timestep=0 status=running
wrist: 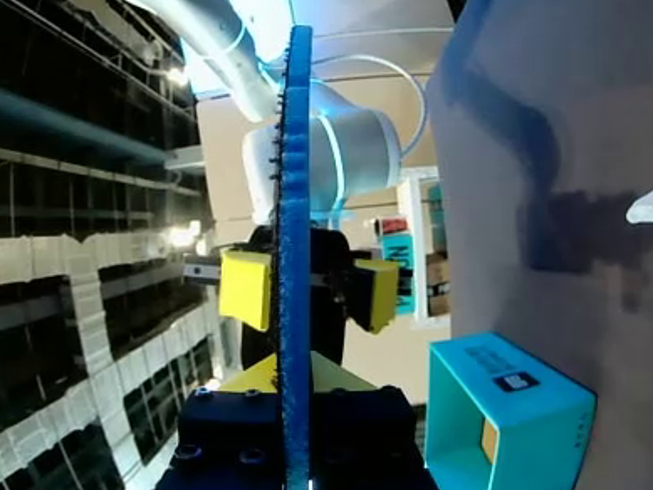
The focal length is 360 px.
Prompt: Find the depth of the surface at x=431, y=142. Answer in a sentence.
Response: The photo places the surface at x=431, y=142 at a depth of 6.9 feet.

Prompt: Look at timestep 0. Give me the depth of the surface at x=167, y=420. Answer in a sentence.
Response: Judging by eye, the surface at x=167, y=420 is 18.2 feet from the camera.

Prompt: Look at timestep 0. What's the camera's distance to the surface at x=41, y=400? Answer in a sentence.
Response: Looking through the camera, the surface at x=41, y=400 is about 10.1 feet away.

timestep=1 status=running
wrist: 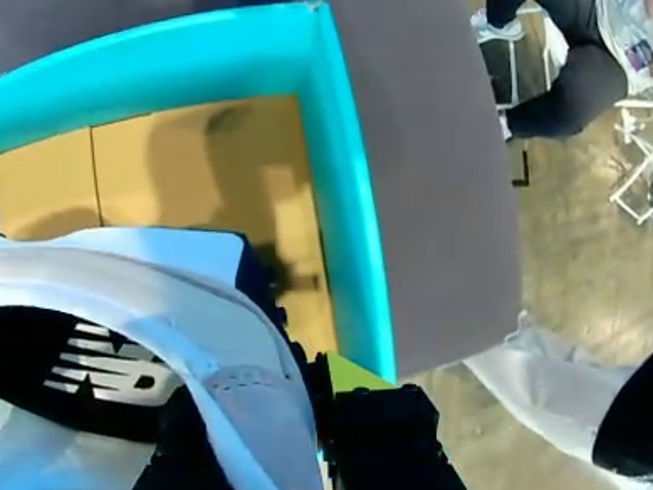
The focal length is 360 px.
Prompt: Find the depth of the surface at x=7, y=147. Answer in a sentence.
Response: In this image, the depth of the surface at x=7, y=147 is roughly 0.8 feet.

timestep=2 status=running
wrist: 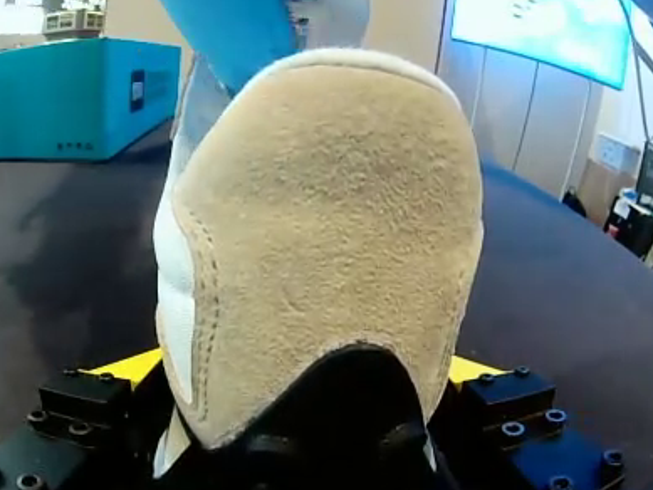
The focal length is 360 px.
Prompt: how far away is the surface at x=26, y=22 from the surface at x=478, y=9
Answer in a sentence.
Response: The estimated distance from the surface at x=26, y=22 to the surface at x=478, y=9 is 17.1 feet.

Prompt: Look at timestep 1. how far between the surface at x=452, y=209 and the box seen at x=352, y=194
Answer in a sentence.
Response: Measured point to point, the surface at x=452, y=209 and the box seen at x=352, y=194 are 0.7 feet apart.

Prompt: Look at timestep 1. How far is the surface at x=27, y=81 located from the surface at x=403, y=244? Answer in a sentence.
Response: The distance separating the surface at x=27, y=81 and the surface at x=403, y=244 is roughly 1.2 feet.

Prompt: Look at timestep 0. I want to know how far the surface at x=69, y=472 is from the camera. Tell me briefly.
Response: The surface at x=69, y=472 sits 10.1 feet from the camera.

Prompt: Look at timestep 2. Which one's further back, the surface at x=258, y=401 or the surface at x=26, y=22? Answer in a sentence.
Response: Checking the surface at x=258, y=401 against the surface at x=26, y=22, the farther from the camera turns out to be the surface at x=26, y=22.

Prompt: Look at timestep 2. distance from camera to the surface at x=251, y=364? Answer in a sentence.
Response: The surface at x=251, y=364 lies at roughly 0.2 feet from the camera.

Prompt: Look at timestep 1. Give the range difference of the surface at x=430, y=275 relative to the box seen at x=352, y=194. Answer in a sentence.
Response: The depth gap between the box seen at x=352, y=194 and the farther surface at x=430, y=275 is 0.5 feet.

